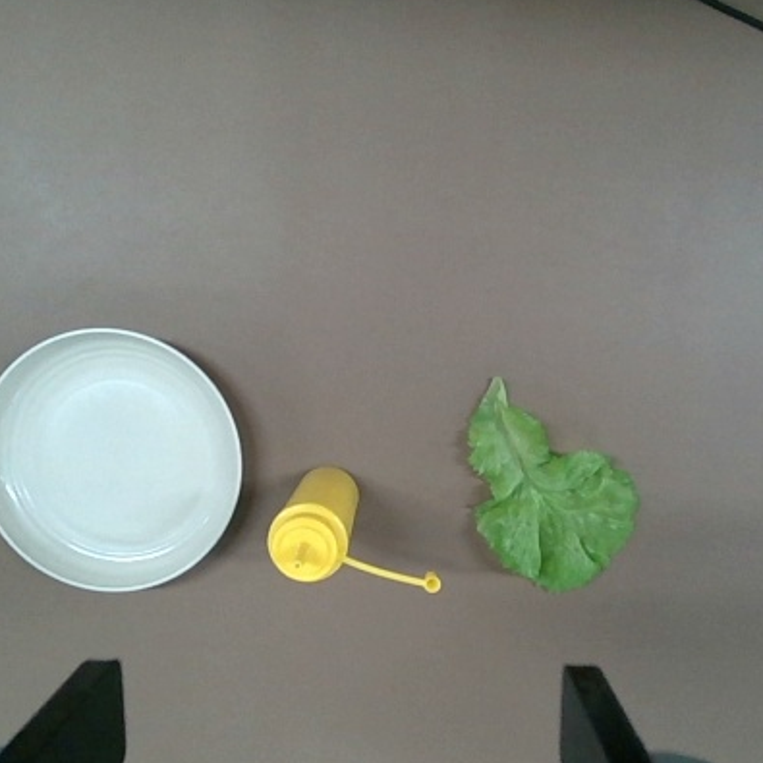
What's the straight-line gap from fingertip to the leaf seen at (x=555, y=522)? Report lengths in millimeters.
Measured at the fingertips, my distance to the leaf seen at (x=555, y=522) is 420mm.

Is the yellow squeeze bottle seen at (x=310, y=532) leftward or rightward of the gripper?
The side of the gripper that the yellow squeeze bottle seen at (x=310, y=532) is on is the left.

Quick check: fingertips to the yellow squeeze bottle seen at (x=310, y=532), along the approach axis, how far? Report lengths in millimeters.
The approach-axis offset between the TCP and the yellow squeeze bottle seen at (x=310, y=532) is 259mm.

